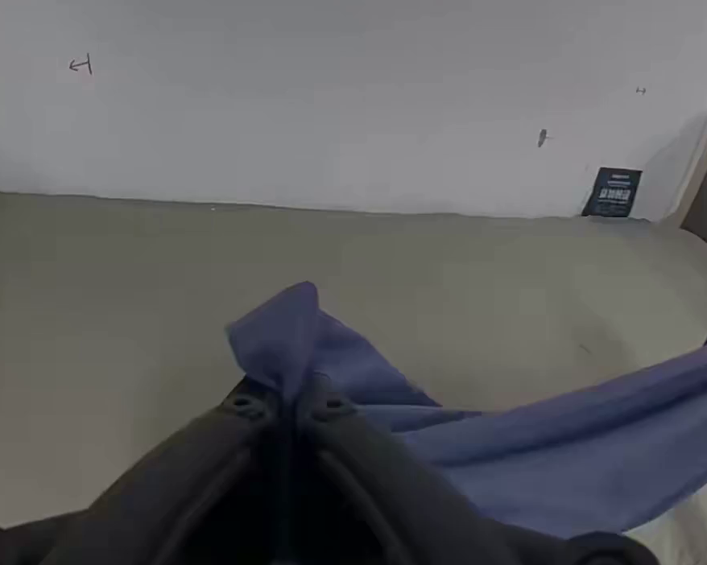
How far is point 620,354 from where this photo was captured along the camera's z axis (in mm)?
710

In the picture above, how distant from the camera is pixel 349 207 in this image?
0.963 m

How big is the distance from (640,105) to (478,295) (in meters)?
0.677

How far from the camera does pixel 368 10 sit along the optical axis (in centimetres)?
69.8

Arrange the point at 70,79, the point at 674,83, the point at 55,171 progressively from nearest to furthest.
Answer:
1. the point at 70,79
2. the point at 55,171
3. the point at 674,83

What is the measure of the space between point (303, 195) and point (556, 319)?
54.7cm

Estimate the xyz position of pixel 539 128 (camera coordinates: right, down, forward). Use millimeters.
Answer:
(420, -321, 925)

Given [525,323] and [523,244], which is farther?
[523,244]

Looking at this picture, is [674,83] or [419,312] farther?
[674,83]

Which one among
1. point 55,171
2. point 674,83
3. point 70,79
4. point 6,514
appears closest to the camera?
point 6,514

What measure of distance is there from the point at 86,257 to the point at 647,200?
139.5cm

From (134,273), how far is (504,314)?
0.609m

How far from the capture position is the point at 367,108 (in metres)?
0.824

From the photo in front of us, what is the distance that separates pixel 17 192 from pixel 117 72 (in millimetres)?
377

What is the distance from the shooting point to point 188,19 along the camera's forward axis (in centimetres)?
64.5

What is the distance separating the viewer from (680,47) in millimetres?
847

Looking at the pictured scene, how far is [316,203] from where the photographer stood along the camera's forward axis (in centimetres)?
94.2

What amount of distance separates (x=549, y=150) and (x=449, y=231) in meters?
0.319

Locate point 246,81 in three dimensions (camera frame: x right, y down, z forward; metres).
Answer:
(-0.188, -0.357, 0.744)

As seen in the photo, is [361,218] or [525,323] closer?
[525,323]

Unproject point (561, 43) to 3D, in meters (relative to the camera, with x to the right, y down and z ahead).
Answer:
(0.450, -0.466, 0.801)

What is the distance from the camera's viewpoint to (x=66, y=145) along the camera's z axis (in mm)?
749

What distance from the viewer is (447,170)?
950 millimetres
